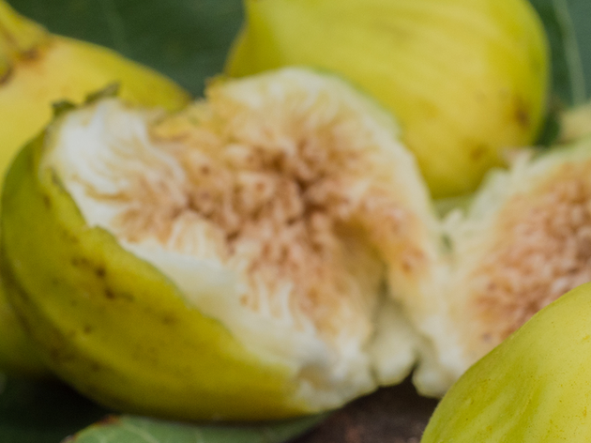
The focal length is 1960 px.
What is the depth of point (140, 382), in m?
0.23
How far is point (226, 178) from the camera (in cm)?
25.6
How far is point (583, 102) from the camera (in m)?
0.30
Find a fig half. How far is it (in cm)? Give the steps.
Pixel: (224, 252)
Opposite edges: (4, 249), (436, 252)
Span in pixels = sqrt((436 - 4)^2 + (252 - 249)^2) = 432 px
True span: about 5.4 cm
Distance from the camera = focal length * true span / span in pixels = 1960 * 5.4 / 432 = 24.5 cm
